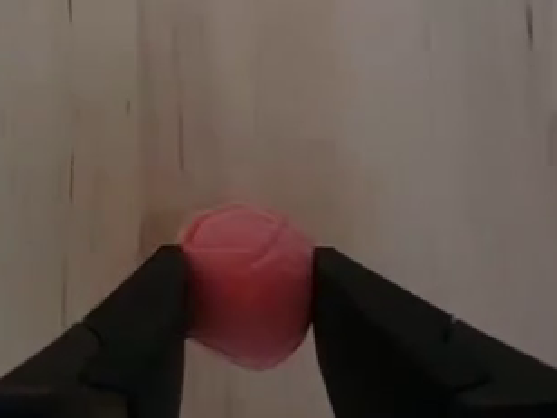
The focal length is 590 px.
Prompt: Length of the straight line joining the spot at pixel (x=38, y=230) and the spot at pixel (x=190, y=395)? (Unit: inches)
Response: Looks like 1.9 inches.

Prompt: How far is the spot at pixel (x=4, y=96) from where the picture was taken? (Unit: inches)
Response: Roughly 4.3 inches.

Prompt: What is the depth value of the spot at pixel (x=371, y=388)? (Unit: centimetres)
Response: The depth is 8.1 centimetres.

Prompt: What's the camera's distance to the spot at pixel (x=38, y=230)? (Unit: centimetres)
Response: Its depth is about 11.4 centimetres.

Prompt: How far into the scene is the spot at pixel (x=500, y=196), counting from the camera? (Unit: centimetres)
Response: It's roughly 13.9 centimetres from the lens.

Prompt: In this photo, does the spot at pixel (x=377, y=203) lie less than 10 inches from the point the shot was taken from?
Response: yes

